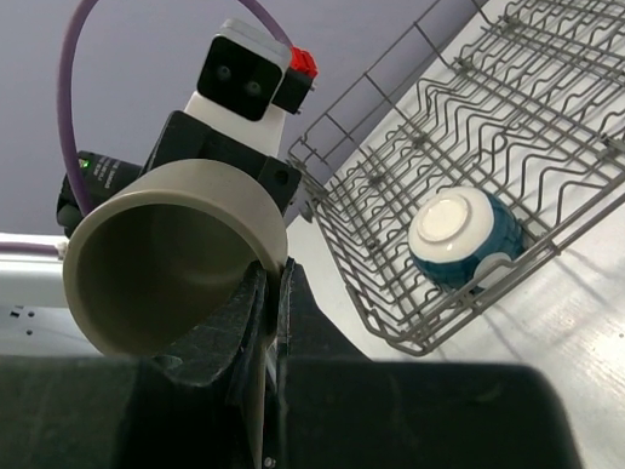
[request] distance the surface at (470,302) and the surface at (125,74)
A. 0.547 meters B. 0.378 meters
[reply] A
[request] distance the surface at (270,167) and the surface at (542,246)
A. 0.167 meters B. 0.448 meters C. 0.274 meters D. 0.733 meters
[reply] C
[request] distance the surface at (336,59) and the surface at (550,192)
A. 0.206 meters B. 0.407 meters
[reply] B
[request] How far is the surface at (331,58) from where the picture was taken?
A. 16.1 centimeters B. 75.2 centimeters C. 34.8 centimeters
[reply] B
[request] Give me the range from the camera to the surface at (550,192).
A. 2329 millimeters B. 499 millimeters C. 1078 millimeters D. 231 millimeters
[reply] B
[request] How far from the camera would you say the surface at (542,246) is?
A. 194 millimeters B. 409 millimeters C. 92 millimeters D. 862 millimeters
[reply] B
